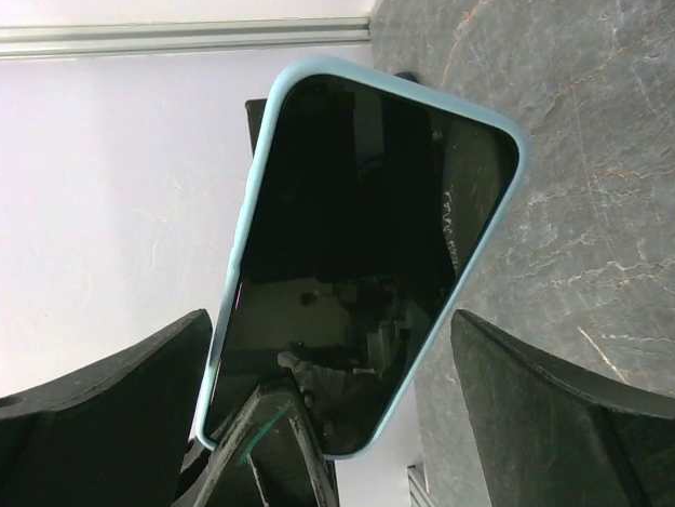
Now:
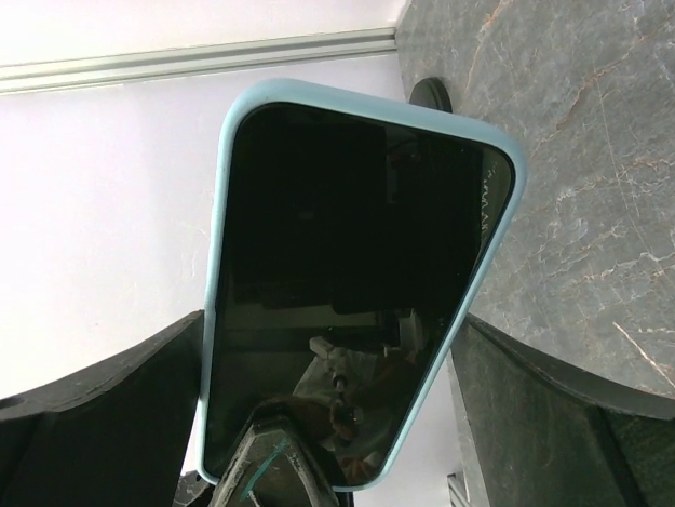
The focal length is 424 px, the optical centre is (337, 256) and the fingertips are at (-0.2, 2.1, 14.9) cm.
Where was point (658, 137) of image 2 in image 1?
[630, 149]
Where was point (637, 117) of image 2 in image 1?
[611, 128]
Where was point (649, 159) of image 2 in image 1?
[621, 170]
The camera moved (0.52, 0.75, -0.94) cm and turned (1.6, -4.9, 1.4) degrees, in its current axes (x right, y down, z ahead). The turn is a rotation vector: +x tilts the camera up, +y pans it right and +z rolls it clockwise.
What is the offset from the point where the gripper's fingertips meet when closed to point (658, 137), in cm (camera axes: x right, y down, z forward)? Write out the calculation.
In image 1: (630, 149)
Lens distortion: small
With the camera's turn undone = (630, 149) rotated by (-1.6, 4.9, -1.4) degrees = (682, 147)
Shift in x = 682 - 658 = 24 px
Pixels from centre = 682 - 337 = 345 px
Depth = (focal length * move right - pixels from centre * move ahead) / shift = (424 * 0.52 - 345 * (-0.94)) / 24 = (220.48 - (-324.3)) / 24 = 544.78 / 24 = 22.7 cm
Right of the camera ~ 17.4 cm
Down from the camera ~ -6.5 cm
Offset = (right, down, depth) - fingertips = (17.4, -6.5, 22.7) - (-0.2, 2.1, 14.9) = (17.6, -8.6, 7.8) cm
Between the fingers? no
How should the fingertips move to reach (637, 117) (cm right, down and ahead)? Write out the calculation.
In image 1: (611, 128)
Lens distortion: small
With the camera's turn undone = (611, 128) rotated by (-1.6, 4.9, -1.4) degrees = (660, 126)
Shift in x = 660 - 637 = 23 px
Pixels from centre = 660 - 337 = 323 px
Depth = (focal length * move right - pixels from centre * move ahead) / shift = (424 * 0.52 - 323 * (-0.94)) / 23 = (220.48 - (-303.62)) / 23 = 524.1 / 23 = 22.8 cm
Right of the camera ~ 16.4 cm
Down from the camera ~ -7.6 cm
Offset = (right, down, depth) - fingertips = (16.4, -7.6, 22.8) - (-0.2, 2.1, 14.9) = (16.6, -9.7, 7.9) cm
Between the fingers? no
